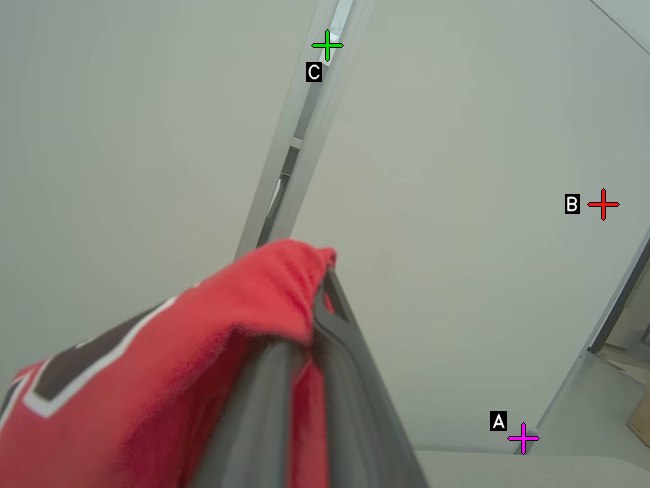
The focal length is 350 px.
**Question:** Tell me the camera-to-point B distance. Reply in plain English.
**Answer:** The z-distance from the camera to point B is 91.6cm.

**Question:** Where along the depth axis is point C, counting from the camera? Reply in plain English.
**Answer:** Looking through the camera, point C is about 58.1cm away.

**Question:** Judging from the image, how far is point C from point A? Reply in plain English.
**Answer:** The straight-line distance between point C and point A is 124.0cm.

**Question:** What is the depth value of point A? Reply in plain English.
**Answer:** Point A is at a depth of 110.8cm.

